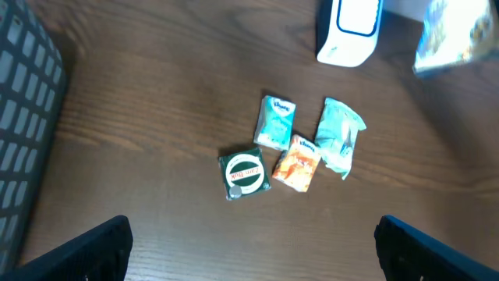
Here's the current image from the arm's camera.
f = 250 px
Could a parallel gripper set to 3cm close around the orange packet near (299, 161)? no
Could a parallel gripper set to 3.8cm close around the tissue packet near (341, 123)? no
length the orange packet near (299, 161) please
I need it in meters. about 0.075m
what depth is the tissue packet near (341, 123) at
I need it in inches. about 15.8in
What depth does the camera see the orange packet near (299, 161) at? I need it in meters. about 0.376m
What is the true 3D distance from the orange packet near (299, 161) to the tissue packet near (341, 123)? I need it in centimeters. about 9.6cm
